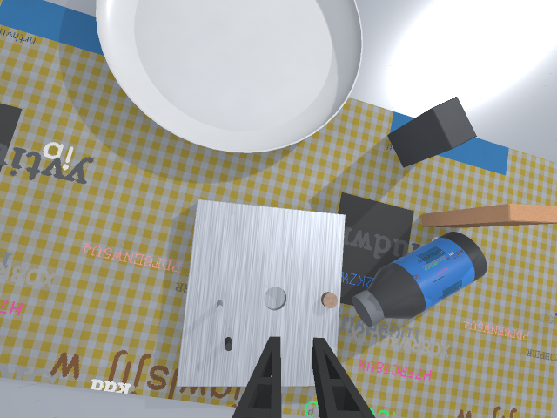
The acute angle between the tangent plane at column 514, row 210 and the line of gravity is 89°.
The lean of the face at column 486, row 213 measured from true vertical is 0°.
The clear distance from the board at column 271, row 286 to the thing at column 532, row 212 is 0.095 metres.
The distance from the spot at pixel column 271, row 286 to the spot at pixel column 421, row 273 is 0.135 metres.
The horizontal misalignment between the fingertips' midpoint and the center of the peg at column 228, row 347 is 0.048 metres.
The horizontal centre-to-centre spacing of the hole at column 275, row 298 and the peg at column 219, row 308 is 0.049 metres.
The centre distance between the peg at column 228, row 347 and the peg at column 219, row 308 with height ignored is 0.033 metres.
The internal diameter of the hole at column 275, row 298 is 0.021 metres.
